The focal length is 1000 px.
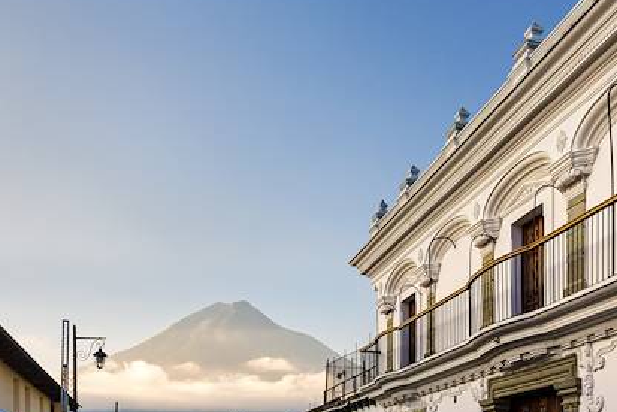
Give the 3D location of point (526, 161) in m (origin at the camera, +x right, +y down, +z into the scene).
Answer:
(3.66, -0.74, 16.84)

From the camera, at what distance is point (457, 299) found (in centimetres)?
2049

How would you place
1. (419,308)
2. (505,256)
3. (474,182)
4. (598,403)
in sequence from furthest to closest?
(419,308)
(474,182)
(505,256)
(598,403)

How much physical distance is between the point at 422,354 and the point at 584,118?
959cm

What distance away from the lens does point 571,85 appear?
15.1 metres

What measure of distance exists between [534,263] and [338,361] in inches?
604

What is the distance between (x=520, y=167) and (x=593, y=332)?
13.5ft

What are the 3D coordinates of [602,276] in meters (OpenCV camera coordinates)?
(4.08, 0.98, 13.87)

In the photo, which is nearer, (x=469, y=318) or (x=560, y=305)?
(x=560, y=305)

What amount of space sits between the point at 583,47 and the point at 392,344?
505 inches

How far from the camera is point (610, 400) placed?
526 inches

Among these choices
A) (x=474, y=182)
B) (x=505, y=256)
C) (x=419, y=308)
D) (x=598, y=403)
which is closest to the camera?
(x=598, y=403)

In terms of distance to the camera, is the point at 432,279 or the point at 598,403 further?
the point at 432,279

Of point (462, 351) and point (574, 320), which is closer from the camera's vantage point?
point (574, 320)

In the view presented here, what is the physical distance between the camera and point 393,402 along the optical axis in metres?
24.0

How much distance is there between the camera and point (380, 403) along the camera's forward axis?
82.8 ft

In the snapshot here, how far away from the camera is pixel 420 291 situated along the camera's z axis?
925 inches

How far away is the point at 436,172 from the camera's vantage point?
21.0 metres

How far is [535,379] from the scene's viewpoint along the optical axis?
15590 mm

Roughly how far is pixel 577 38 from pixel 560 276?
3640 mm

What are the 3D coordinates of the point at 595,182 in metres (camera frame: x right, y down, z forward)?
(4.18, -0.34, 14.58)

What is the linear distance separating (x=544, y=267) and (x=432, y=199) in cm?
569

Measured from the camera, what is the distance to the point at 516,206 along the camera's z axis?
57.6 feet
